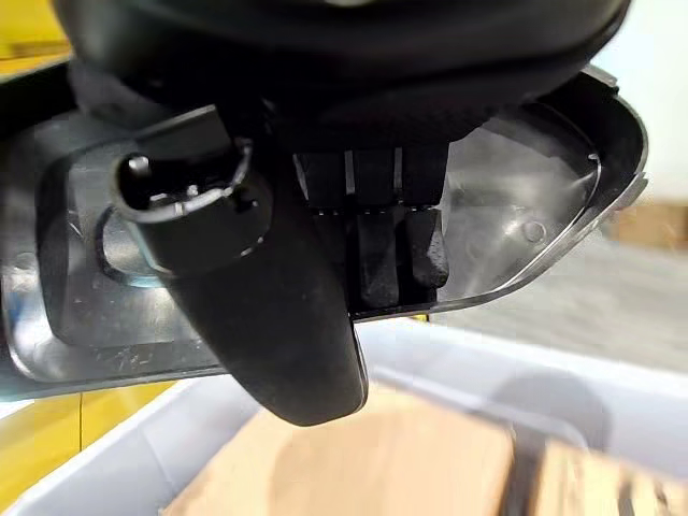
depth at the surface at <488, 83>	6.0 centimeters
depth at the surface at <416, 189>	10.9 centimeters
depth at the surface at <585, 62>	6.1 centimeters
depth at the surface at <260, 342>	7.4 centimeters
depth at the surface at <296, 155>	9.7 centimeters
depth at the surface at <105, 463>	32.7 centimeters
